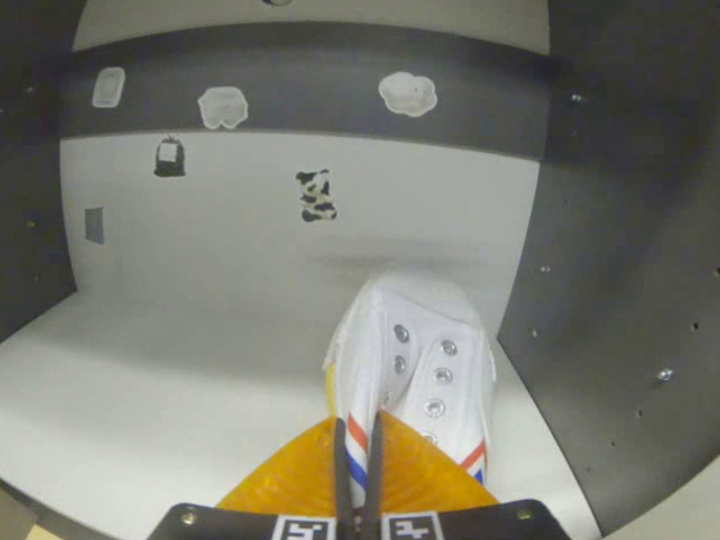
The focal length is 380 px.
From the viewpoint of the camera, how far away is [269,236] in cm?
31.7

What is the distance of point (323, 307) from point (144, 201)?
210 mm

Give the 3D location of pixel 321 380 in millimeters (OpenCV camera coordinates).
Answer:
(-32, 103, 287)

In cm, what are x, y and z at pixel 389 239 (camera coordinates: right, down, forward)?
(2.6, -3.1, 32.0)

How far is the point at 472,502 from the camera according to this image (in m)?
0.077

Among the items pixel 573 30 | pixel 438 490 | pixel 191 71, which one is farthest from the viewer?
pixel 191 71

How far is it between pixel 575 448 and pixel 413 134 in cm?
29.9

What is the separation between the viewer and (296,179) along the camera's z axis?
29.5 cm

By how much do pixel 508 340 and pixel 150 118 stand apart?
0.419 metres

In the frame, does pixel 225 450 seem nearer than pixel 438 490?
No

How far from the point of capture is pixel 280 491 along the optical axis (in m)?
0.084

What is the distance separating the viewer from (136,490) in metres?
0.151

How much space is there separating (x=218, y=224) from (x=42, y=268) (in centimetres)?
21.3

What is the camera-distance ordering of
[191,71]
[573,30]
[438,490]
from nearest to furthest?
[438,490]
[573,30]
[191,71]

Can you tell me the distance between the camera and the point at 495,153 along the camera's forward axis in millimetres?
285

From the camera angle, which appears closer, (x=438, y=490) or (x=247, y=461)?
(x=438, y=490)

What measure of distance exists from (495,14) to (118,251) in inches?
17.56

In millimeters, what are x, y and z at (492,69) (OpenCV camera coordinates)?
(113, -192, 252)

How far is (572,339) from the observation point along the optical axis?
0.230 m

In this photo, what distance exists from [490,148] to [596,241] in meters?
0.131

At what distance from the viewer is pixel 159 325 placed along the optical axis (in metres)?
0.317

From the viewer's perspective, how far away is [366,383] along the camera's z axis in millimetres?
143

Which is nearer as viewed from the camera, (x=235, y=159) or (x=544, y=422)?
(x=544, y=422)
